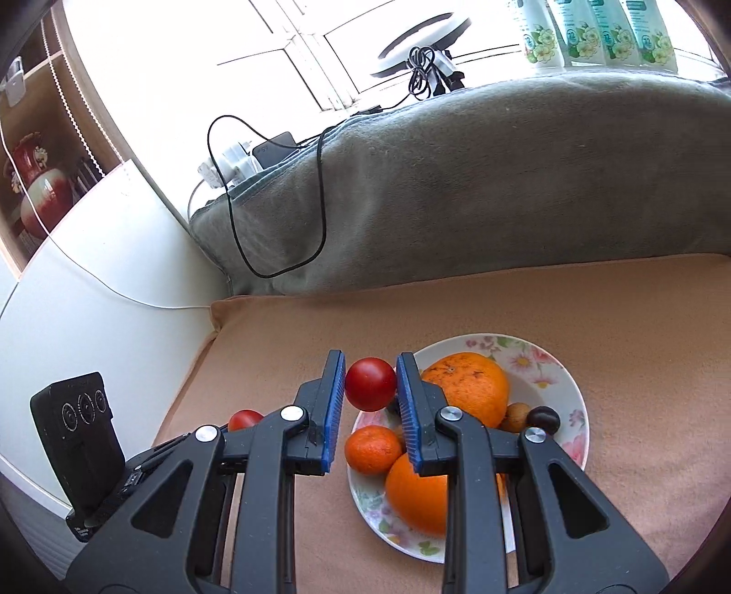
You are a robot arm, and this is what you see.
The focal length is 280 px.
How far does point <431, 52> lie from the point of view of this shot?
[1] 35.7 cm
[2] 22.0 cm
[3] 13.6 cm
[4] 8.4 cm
[2]
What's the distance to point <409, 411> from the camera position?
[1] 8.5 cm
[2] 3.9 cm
[1]
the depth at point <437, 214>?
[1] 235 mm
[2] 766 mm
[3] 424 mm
[1]
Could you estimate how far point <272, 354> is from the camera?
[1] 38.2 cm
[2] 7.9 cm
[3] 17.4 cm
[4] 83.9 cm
[1]
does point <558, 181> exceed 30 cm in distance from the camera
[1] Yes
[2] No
[2]
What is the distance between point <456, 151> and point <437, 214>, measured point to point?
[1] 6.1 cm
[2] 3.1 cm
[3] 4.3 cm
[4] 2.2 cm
[1]
